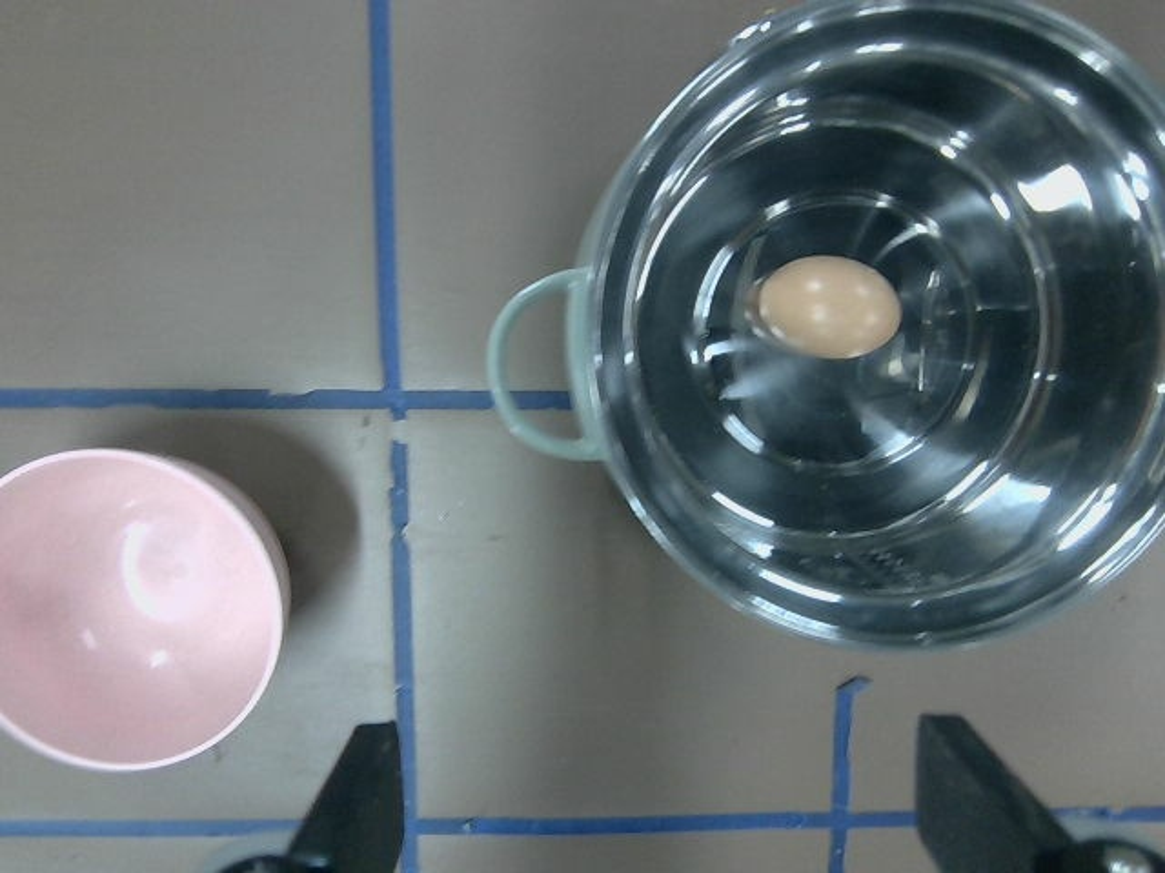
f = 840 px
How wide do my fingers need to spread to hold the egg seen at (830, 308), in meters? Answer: 0.048 meters
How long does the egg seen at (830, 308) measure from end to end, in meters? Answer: 0.068 meters
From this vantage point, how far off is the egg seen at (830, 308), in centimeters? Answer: 40.2 centimeters
